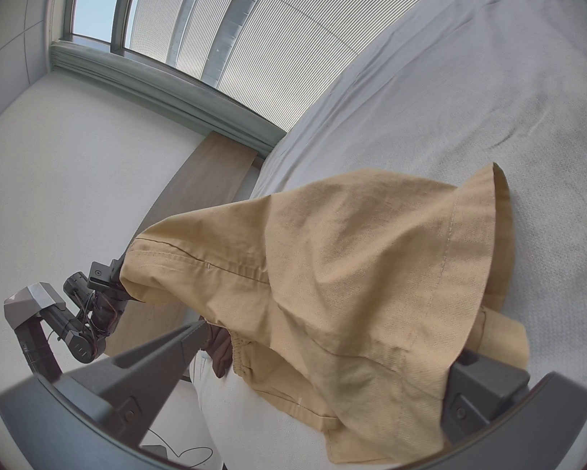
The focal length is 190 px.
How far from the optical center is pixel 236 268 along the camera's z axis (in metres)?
0.211

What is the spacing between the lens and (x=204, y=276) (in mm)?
207

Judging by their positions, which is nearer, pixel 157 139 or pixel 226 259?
pixel 226 259

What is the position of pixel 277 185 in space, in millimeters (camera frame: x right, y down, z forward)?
(-54, -172, 641)

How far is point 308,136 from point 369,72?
29.2cm

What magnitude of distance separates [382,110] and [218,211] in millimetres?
319

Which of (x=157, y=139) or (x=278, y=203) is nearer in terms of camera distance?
(x=278, y=203)

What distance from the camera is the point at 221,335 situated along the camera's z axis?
41.0 cm

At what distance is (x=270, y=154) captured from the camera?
4.068ft

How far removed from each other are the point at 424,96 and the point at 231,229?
1.051ft

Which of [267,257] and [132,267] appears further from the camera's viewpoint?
[132,267]

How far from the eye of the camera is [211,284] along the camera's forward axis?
0.671 feet

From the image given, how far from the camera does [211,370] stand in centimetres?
43.5

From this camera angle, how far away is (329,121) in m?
0.490

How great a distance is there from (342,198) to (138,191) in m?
1.232

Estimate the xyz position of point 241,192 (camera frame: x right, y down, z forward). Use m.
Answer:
(-0.344, -0.282, 1.197)

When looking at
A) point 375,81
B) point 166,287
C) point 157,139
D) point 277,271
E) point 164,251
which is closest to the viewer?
point 277,271

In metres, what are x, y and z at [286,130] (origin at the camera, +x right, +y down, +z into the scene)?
(-0.047, -0.750, 1.241)

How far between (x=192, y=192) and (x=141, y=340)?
830mm

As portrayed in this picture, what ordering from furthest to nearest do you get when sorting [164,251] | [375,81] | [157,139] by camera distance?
[157,139] → [375,81] → [164,251]

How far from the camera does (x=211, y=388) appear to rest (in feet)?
1.271

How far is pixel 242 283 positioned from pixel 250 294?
15 millimetres

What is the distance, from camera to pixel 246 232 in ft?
0.708
